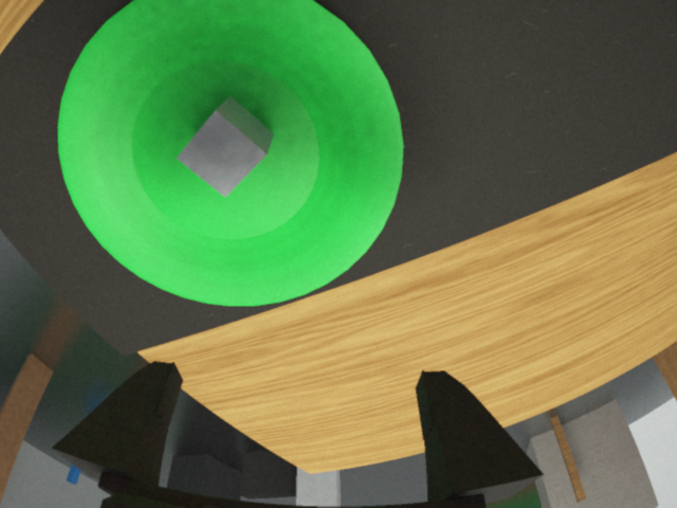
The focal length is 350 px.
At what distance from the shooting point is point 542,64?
0.148 m

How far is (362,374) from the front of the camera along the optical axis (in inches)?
12.03

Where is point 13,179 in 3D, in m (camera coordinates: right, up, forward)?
(-0.221, 0.052, 0.161)

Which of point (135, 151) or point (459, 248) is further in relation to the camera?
point (459, 248)

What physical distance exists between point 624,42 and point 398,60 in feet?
0.497

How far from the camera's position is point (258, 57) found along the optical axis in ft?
0.455

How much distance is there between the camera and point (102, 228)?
17.2 centimetres

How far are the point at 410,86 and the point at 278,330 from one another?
0.639 feet

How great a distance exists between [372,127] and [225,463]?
2.701m

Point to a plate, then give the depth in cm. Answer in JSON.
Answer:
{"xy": [284, 199], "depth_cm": 18.8}

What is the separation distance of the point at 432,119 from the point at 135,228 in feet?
0.583

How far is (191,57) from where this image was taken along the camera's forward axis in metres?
0.135

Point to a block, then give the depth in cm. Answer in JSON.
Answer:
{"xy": [226, 147], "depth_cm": 13.8}

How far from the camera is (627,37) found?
0.132 m

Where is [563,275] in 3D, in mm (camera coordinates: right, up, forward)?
(186, -18, 248)

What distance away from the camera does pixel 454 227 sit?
0.210 m

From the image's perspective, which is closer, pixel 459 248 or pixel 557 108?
pixel 557 108

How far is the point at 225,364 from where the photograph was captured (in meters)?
0.288

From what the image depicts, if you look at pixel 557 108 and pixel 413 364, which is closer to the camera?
pixel 557 108
